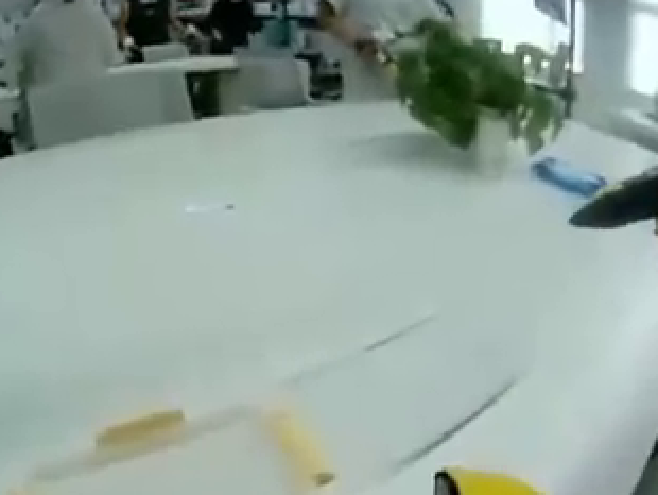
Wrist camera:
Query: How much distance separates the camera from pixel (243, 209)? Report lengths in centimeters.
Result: Roughly 64.0 cm
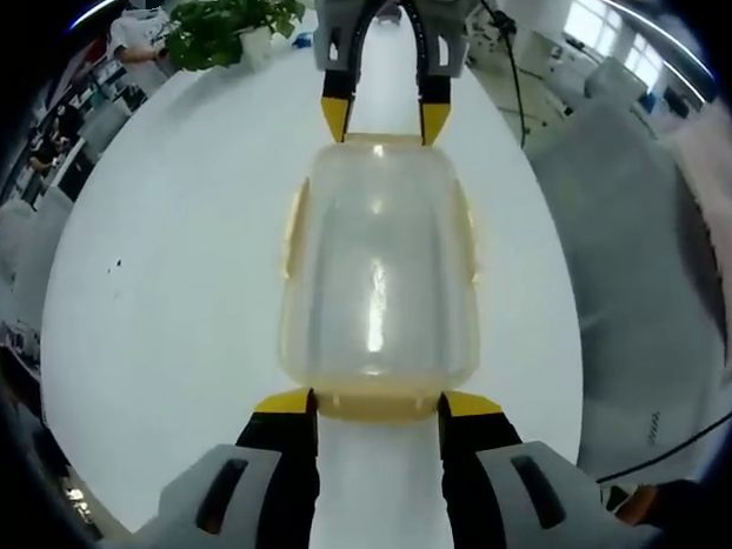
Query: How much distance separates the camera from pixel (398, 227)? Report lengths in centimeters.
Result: Roughly 20.0 cm
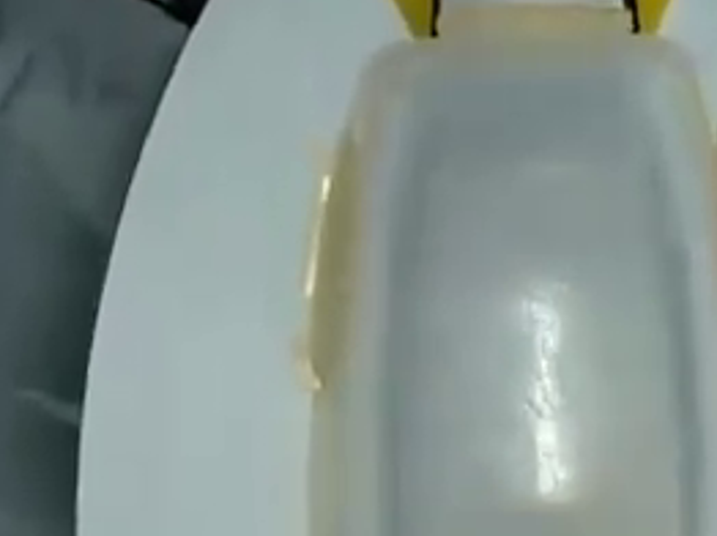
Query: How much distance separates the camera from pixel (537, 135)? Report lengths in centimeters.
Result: Roughly 21.6 cm
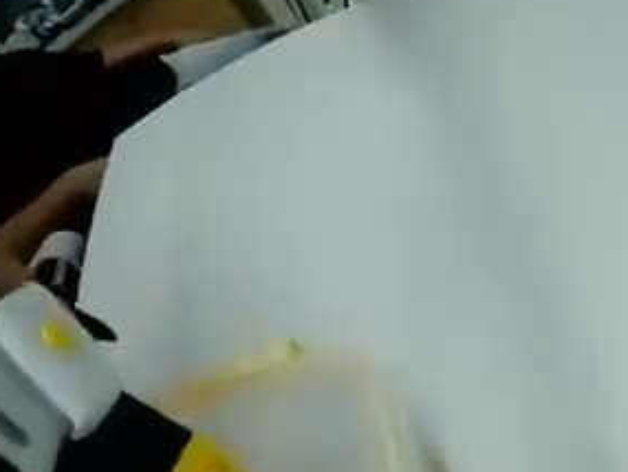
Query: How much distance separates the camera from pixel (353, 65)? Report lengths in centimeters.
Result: Roughly 36.2 cm
